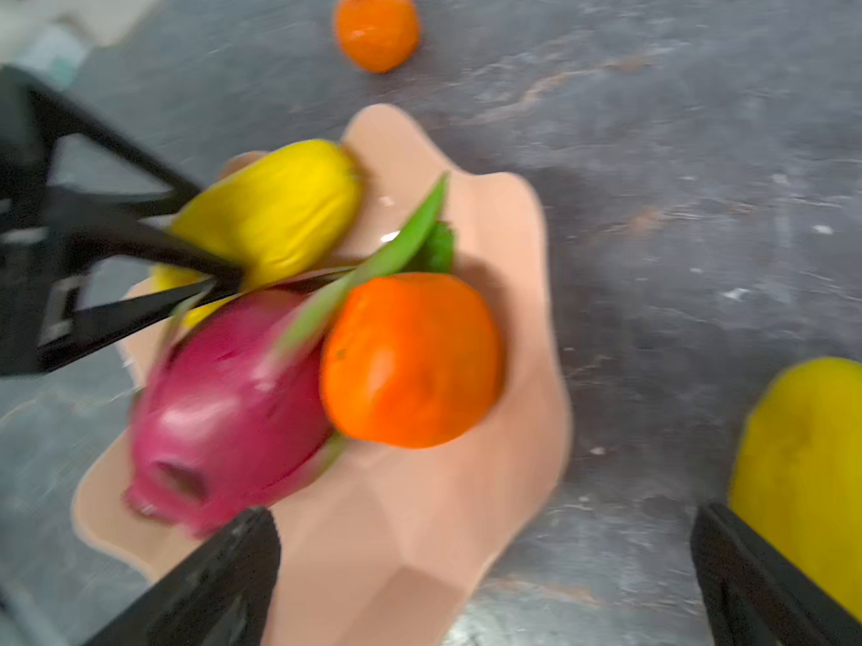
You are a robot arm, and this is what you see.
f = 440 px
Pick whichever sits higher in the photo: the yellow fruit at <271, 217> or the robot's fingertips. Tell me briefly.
The yellow fruit at <271, 217> is higher in the photo.
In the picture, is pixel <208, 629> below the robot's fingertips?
Yes.
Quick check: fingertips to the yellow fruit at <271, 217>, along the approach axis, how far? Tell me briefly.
14.4 centimetres from the fingertips.
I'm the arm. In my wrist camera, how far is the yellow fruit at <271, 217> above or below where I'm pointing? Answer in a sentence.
It's 1.9 centimetres up.
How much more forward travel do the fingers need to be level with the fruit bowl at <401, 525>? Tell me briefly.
Something like 7.5 centimetres.
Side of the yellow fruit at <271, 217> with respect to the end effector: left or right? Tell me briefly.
Left for the yellow fruit at <271, 217>.
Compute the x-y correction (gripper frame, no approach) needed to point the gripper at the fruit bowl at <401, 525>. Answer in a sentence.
Move the gripper 3.7 centimetres to the left and 9.9 centimetres down.
